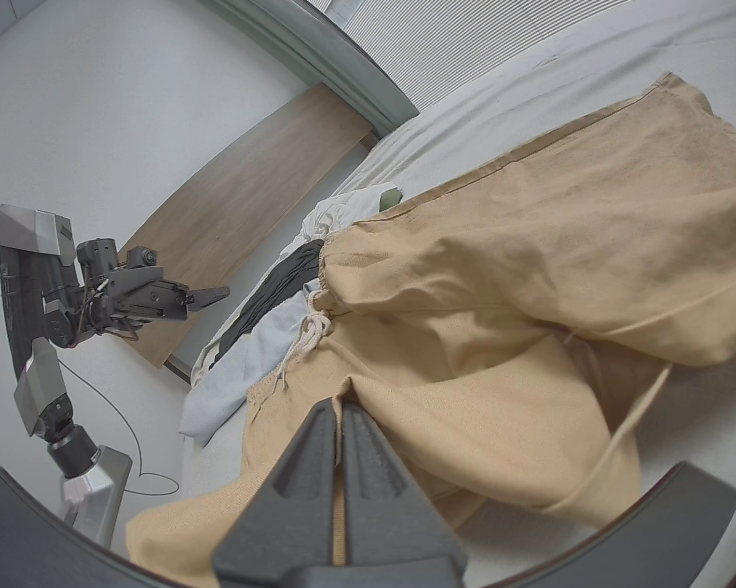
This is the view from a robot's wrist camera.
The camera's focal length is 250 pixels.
Taking depth into account, what's the distance between the spot at pixel (256,241) and the spot at pixel (392,226)? -> 72.1 centimetres or so.
Find the distance between the spot at pixel (464,151) and the camera. -> I'd say 34.0 centimetres.
How do the spot at pixel (392,226) and the spot at pixel (166,155) compare, which is closer to the camera? -> It's the spot at pixel (392,226).
What's the distance from my viewpoint to the spot at pixel (299,139)? -> Approximately 97.9 centimetres.
